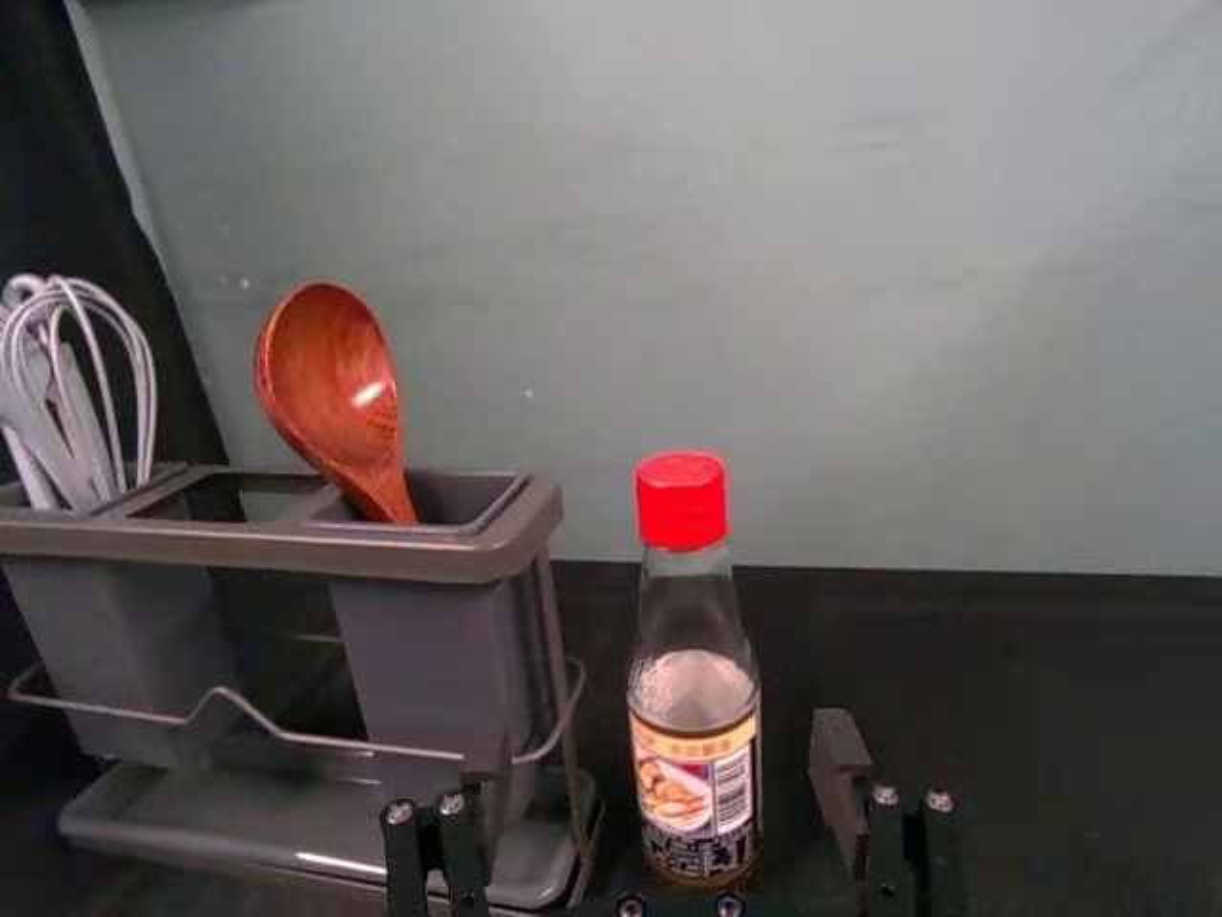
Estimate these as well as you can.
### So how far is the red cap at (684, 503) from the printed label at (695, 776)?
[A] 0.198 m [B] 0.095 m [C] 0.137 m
[B] 0.095 m

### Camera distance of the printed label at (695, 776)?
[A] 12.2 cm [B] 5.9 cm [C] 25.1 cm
[C] 25.1 cm

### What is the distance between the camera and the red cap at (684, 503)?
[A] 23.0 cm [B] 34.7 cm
[A] 23.0 cm

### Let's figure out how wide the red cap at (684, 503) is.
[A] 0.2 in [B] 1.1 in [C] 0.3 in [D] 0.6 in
[B] 1.1 in

